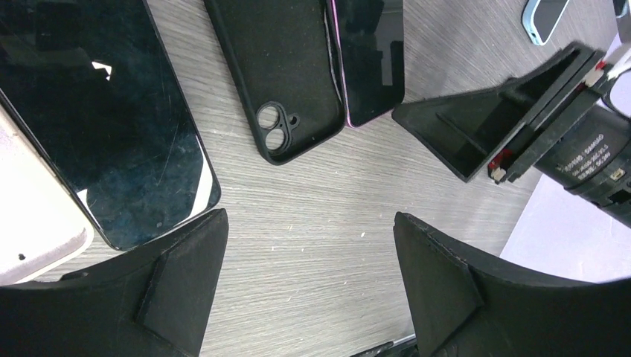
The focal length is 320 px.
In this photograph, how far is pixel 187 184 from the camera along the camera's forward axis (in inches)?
7.76

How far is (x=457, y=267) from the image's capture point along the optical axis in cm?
8.4

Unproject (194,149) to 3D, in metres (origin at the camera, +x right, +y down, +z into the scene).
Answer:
(-0.073, -0.018, 0.193)

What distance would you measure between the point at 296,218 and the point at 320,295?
115mm

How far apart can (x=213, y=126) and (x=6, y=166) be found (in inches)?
3.94

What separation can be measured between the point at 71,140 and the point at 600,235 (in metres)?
0.83

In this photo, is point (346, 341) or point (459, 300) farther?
point (346, 341)

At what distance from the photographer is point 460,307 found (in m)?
0.08

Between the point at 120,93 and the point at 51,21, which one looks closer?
the point at 51,21

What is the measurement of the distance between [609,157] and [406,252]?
17.7 centimetres

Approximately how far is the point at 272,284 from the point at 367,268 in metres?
0.14

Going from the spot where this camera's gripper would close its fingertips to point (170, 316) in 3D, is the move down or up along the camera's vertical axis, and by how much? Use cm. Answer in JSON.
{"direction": "down", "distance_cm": 2.1}

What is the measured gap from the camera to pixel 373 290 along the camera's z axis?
412 millimetres

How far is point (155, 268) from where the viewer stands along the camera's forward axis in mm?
84

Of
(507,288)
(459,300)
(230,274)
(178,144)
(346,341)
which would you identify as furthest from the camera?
(346,341)

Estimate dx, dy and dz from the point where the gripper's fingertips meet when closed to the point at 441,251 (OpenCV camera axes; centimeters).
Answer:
(4.0, 0.3, -5.5)

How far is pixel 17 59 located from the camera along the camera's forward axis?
132 mm

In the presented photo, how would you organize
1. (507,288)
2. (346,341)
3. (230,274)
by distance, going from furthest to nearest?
(346,341), (230,274), (507,288)

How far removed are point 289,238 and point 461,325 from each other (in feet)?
0.69

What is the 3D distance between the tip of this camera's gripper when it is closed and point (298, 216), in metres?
0.13

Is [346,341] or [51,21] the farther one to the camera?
[346,341]

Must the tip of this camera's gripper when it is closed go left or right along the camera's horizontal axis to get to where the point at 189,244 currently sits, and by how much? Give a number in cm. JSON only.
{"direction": "left", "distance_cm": 3.8}

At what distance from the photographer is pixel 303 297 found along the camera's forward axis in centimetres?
32.8

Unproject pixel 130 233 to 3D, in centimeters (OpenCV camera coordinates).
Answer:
(-10.8, 3.2, 18.6)

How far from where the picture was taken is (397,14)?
0.821ft

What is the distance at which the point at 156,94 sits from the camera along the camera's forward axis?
0.17 metres

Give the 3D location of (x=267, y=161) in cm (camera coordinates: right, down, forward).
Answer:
(-3.4, -1.3, 22.6)
